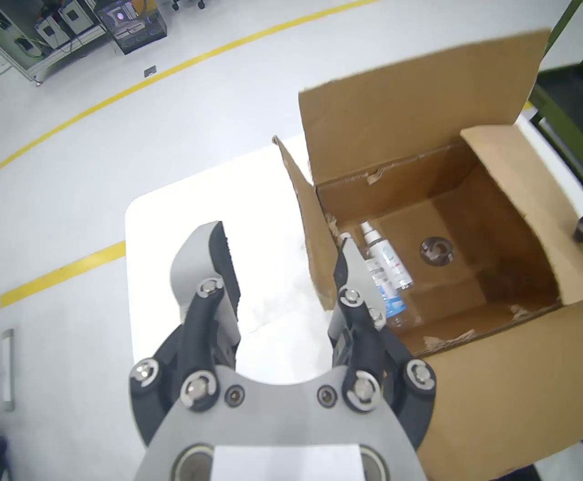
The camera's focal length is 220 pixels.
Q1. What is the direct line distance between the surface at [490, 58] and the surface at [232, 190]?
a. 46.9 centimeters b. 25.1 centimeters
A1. a.

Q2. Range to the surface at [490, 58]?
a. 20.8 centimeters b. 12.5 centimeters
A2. a.

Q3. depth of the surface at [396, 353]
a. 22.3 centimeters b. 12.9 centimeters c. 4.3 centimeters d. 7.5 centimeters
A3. d.

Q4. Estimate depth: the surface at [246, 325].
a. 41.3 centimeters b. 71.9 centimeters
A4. a.

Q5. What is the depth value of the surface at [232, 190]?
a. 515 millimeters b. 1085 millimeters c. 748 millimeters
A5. a.

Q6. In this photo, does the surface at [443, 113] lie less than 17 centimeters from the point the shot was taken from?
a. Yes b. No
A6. b.

